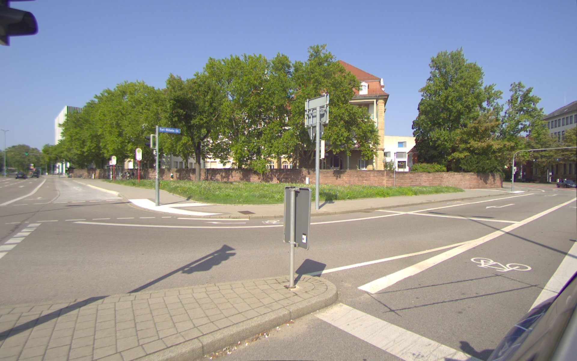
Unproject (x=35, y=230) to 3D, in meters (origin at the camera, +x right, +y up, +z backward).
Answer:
(-6.34, -1.30, -7.58)

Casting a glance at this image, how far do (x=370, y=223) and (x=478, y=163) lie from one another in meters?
41.1

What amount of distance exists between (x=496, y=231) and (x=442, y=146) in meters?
62.8

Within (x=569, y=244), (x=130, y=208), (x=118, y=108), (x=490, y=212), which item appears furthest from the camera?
(x=118, y=108)

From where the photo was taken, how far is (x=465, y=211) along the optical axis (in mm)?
13919

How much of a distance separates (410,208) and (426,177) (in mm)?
28608

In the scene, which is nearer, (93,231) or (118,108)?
(93,231)

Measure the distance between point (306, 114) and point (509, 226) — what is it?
936 cm

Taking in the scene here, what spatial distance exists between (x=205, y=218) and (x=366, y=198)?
472 inches

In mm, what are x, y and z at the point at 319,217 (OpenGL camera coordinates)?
(1355, -1529, -11689)

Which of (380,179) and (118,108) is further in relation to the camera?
(118,108)

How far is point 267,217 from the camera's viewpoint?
1178cm

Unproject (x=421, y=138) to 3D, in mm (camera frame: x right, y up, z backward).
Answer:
(31286, 8548, -68346)

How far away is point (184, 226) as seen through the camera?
882 centimetres

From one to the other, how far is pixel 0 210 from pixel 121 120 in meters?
41.3

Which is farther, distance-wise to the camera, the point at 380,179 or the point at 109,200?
the point at 380,179

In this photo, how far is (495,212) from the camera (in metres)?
13.6

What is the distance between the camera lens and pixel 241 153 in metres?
43.4

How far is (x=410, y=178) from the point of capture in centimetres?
4076

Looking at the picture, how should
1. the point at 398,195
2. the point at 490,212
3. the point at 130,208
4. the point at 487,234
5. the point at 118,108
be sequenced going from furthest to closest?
1. the point at 118,108
2. the point at 398,195
3. the point at 490,212
4. the point at 130,208
5. the point at 487,234

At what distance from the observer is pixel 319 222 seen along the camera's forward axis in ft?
34.6

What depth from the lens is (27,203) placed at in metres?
13.2

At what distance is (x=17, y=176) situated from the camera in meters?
66.2
